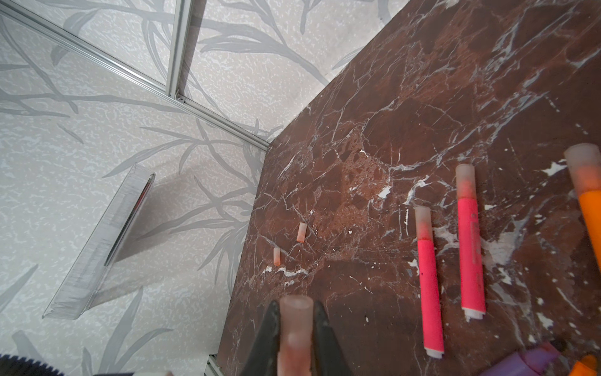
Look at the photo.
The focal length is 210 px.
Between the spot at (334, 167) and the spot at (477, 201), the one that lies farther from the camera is the spot at (334, 167).
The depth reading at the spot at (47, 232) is 53.3 cm.
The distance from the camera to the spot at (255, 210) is 75.0 cm.
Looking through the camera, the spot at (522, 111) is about 20.2 cm away.
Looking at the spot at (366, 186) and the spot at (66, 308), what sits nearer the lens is the spot at (366, 186).
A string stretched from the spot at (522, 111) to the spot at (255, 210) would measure 66.6 cm.
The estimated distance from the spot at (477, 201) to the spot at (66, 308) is 72.4 cm.
